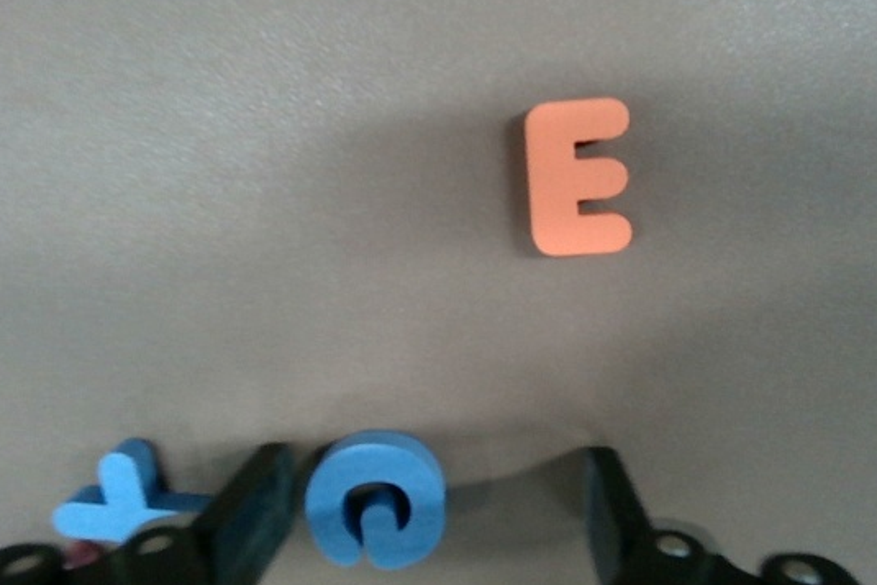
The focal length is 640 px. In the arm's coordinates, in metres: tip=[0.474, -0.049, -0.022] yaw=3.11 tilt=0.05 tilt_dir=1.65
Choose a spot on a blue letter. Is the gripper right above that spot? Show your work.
Blue letter: at (374, 500)
Spot straight below the gripper: (437, 488)
Offset right in the picture: about -0.013 m
Offset up in the picture: about 0.008 m
Picture right, in the arm's axes = (cos(yaw), sin(yaw)) = (cos(3.11), sin(3.11)) = (-1.000, 0.032)
Picture up, in the arm's axes = (-sin(yaw), cos(yaw)) = (-0.032, -1.000)
Move = offset right * picture right + offset up * picture up = -0.013 * (-1.000, 0.032) + 0.008 * (-0.032, -1.000) = (0.013, -0.008) m
Target = tip + move = (0.474, -0.049) + (0.013, -0.008) = (0.487, -0.057) m
Distance to move = sqrt(0.013^2 + (-0.008)^2) = 0.015 m
Lined up (within 0.02 m)? 0.015 < 0.02, so yes
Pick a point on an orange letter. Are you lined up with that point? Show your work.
Orange letter: at (577, 176)
Spot straight below the gripper: (437, 488)
Offset right in the picture: about 0.031 m
Offset up in the picture: about 0.081 m
Picture right, in the arm's axes = (cos(yaw), sin(yaw)) = (cos(3.11), sin(3.11)) = (-1.000, 0.032)
Picture up, in the arm's axes = (-sin(yaw), cos(yaw)) = (-0.032, -1.000)
Move = offset right * picture right + offset up * picture up = 0.031 * (-1.000, 0.032) + 0.081 * (-0.032, -1.000) = (-0.034, -0.080) m
Target = tip + move = (0.474, -0.049) + (-0.034, -0.080) = (0.440, -0.129) m
Distance to move = sqrt((-0.034)^2 + (-0.080)^2) = 0.087 m
Lined up (within 0.02 m)? 0.087 >= 0.02, so no
